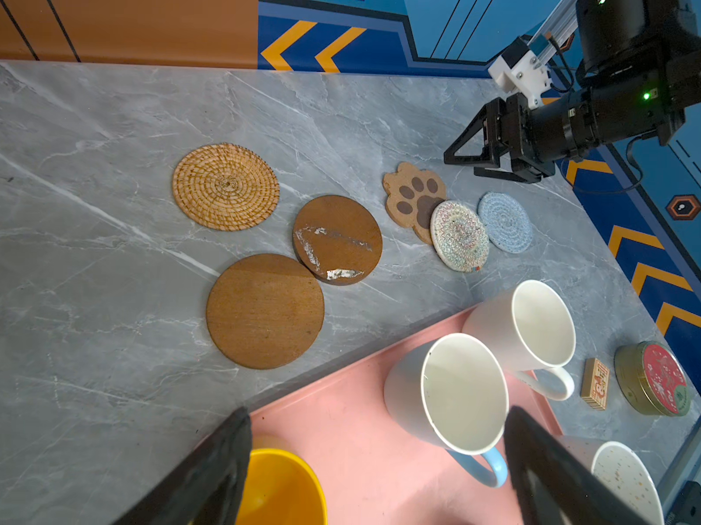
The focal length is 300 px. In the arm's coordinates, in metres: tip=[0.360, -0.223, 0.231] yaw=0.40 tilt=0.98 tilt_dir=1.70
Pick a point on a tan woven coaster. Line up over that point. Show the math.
Tan woven coaster: pixel (224, 181)
Where the gripper would land: (290, 421)
Offset right in the picture ≈ -0.101 m
Offset up in the picture ≈ 0.226 m
Picture right, in the arm's axes = (cos(yaw), sin(yaw)) = (cos(0.40), sin(0.40)) = (0.921, 0.389)
Picture up, in the arm's axes = (-sin(yaw), cos(yaw)) = (-0.389, 0.921)
Move = offset right * picture right + offset up * picture up = -0.101 * (0.921, 0.389) + 0.226 * (-0.389, 0.921) = (-0.181, 0.169) m
Target = tip + move = (0.360, -0.223) + (-0.181, 0.169) = (0.179, -0.054) m
Length of the move = sqrt((-0.181)^2 + 0.169^2) = 0.248 m
Lined up already (within 0.02 m)? 0.248 >= 0.02, so no
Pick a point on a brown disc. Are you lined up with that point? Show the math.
Brown disc: pixel (265, 307)
Where the gripper would land: (290, 421)
Offset right in the picture ≈ -0.037 m
Offset up in the picture ≈ 0.094 m
Picture right, in the arm's axes = (cos(yaw), sin(yaw)) = (cos(0.40), sin(0.40)) = (0.921, 0.389)
Picture up, in the arm's axes = (-sin(yaw), cos(yaw)) = (-0.389, 0.921)
Move = offset right * picture right + offset up * picture up = -0.037 * (0.921, 0.389) + 0.094 * (-0.389, 0.921) = (-0.071, 0.072) m
Target = tip + move = (0.360, -0.223) + (-0.071, 0.072) = (0.289, -0.151) m
Length of the move = sqrt((-0.071)^2 + 0.072^2) = 0.101 m
Lined up (within 0.02 m)? 0.101 >= 0.02, so no
